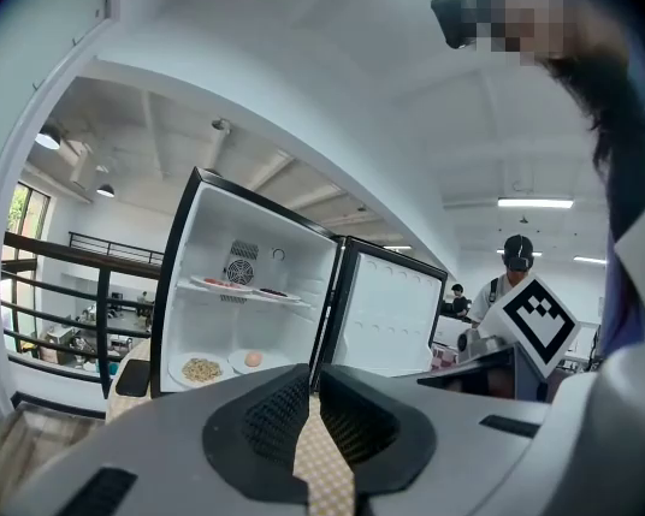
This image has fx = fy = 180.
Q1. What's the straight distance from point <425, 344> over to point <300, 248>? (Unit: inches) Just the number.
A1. 21.7

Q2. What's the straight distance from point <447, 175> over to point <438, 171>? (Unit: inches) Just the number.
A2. 7.7

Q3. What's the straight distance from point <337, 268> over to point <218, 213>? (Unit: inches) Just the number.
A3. 14.0

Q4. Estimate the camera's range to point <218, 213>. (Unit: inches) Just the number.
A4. 16.5

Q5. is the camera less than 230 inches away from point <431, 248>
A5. yes

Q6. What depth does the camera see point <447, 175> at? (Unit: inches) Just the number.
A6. 119.8

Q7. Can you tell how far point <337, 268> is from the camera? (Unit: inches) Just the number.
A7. 20.5

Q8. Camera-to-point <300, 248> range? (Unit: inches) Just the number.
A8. 24.8

